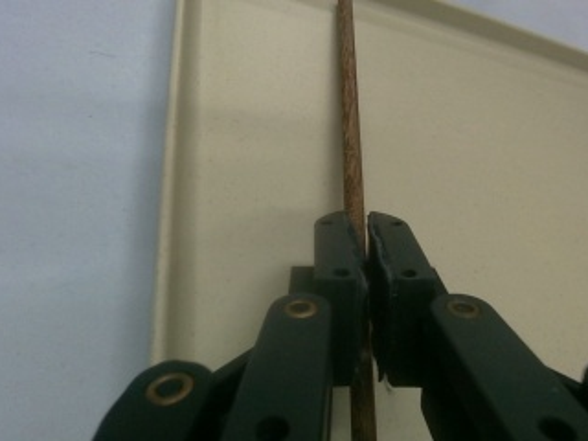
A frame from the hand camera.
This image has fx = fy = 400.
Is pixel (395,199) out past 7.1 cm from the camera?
yes
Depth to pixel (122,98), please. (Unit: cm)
Roughly 12.8 cm.
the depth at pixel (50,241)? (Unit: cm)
10.1 cm from the camera.
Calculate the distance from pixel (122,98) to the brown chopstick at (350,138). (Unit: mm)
It's about 76 mm.
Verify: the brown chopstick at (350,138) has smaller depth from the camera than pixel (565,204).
yes
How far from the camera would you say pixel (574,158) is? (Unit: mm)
Around 201 mm.
